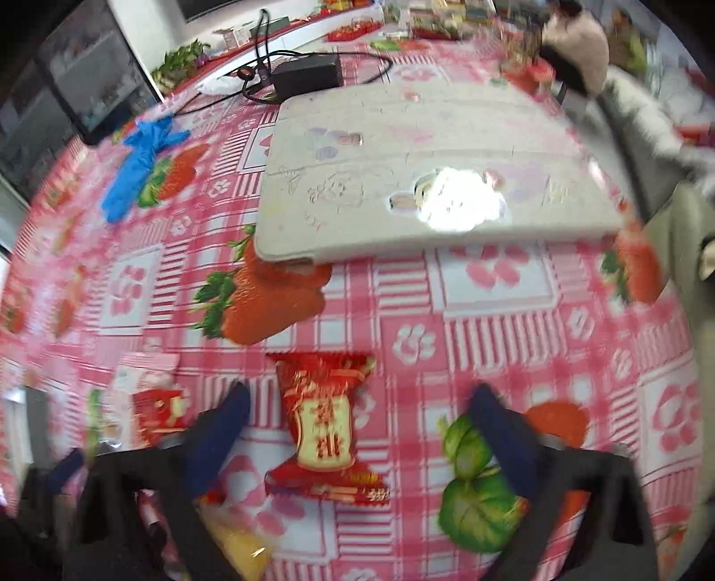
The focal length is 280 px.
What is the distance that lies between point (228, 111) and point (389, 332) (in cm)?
29.9

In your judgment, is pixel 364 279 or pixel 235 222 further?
pixel 235 222

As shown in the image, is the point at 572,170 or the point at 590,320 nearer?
the point at 590,320

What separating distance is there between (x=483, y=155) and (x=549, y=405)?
0.153 meters

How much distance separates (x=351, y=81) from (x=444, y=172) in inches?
7.11

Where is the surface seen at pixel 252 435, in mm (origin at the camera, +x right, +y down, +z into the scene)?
(-51, 61, 114)

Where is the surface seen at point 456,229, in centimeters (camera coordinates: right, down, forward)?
(4.8, -3.9, 13.0)

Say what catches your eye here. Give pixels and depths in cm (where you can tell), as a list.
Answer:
- yellow packet (236,549)
- red snack packet (325,425): 8.7 cm

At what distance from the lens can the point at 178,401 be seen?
98 millimetres

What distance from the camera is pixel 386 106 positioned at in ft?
0.575

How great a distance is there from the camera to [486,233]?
0.427 ft

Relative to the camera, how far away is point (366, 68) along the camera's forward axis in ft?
0.753

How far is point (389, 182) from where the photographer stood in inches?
5.67

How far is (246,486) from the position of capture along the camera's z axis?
10.5cm

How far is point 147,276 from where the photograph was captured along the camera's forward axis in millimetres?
156

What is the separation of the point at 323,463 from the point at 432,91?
272mm

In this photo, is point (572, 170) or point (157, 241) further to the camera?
point (157, 241)

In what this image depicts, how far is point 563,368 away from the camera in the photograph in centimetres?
10.9
